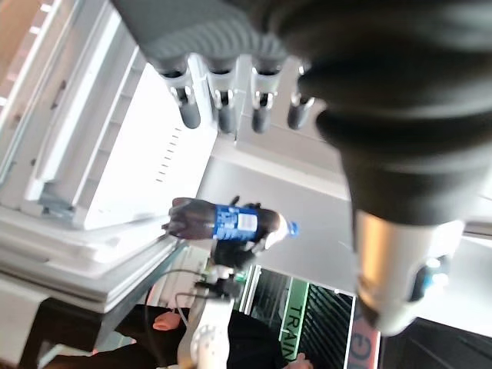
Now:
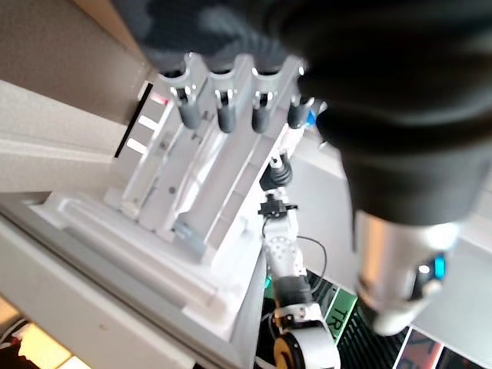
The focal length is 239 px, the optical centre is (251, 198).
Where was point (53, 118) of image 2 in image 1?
out of view
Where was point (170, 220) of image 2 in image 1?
[31, 188]
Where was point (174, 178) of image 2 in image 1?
[35, 149]
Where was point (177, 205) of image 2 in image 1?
[37, 172]
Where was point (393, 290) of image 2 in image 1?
moved
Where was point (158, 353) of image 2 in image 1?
[5, 295]
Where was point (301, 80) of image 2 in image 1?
on the gripper
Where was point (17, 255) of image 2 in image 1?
out of view
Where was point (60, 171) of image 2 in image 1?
out of view
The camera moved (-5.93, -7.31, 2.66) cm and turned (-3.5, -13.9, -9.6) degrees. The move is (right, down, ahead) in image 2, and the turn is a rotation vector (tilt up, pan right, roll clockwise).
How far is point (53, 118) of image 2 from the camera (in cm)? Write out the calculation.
In image 1: out of view, so can't triangulate
Depth by eye ≈ 80.7 cm
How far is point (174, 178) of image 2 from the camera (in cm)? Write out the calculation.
In image 1: (35, 149)
Lens distortion: small
With the camera's turn undone = (35, 149) rotated by (3.5, 13.9, 9.6) degrees = (130, 116)
Parallax in y = 116 - 178 = -62 px
Pixels from centre = 116 - 198 = -82 px
Depth = (focal length × move down - pixels from centre × move ahead) / parallax = (239 × (-7.31) - (-82) × 2.66) / (-62) = (-1747.09 - (-218.12)) / (-62) = -1528.97 / (-62) = 24.7 cm
